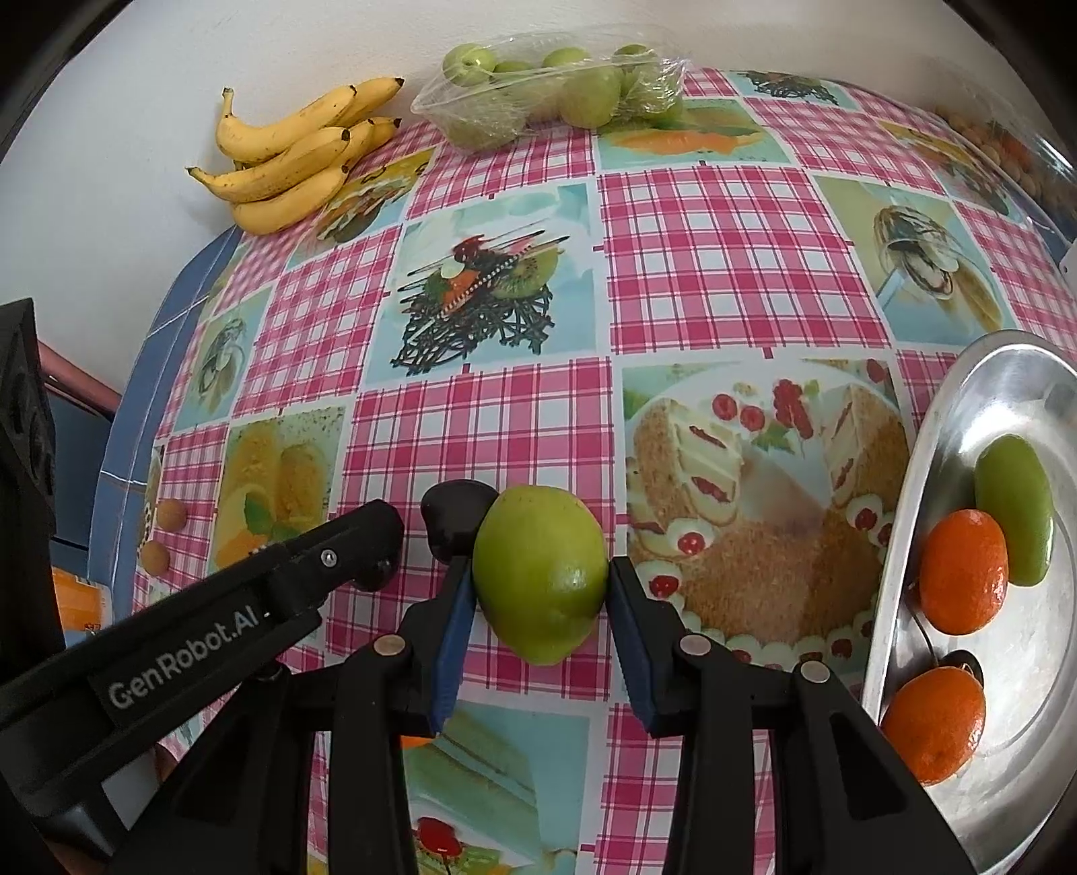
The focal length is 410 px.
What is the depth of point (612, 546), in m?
0.14
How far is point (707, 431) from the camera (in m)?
0.14
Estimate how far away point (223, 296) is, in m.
0.31
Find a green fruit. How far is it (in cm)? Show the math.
Pixel: (540, 563)
Edge pixels: (471, 566), (605, 583)
Size in the image = sqrt((605 - 471)^2 + (583 - 566)^2) = 135 px
True size: about 3.7 cm
Depth = focal length * true size / size in the image = 410 * 3.7 / 135 = 11.2 cm
